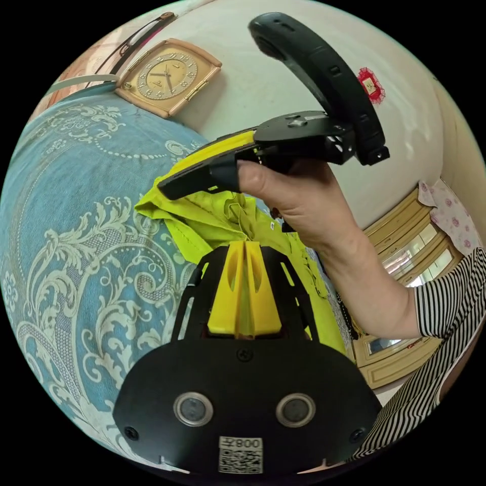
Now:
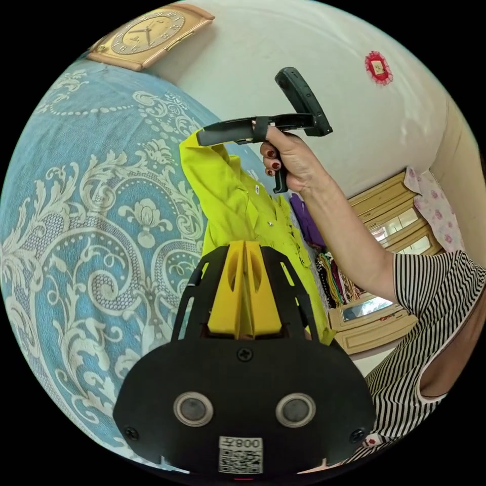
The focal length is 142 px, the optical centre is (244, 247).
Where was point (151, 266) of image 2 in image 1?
[180, 276]
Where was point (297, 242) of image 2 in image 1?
[313, 273]
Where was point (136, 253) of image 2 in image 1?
[171, 266]
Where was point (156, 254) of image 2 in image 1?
[185, 269]
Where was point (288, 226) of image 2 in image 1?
[303, 258]
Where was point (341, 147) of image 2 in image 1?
[351, 176]
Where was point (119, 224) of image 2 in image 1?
[161, 245]
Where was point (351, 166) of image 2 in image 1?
[364, 194]
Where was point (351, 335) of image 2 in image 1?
[377, 368]
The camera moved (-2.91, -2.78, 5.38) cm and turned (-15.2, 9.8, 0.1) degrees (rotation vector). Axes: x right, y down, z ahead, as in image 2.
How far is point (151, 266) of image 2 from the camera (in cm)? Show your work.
Same point in image 1: (180, 276)
Lens distortion: too large to triangulate
Depth by eye ≈ 13.4 cm
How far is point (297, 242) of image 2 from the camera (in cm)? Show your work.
Same point in image 1: (313, 273)
Lens distortion: too large to triangulate
Depth by eye ≈ 66.7 cm
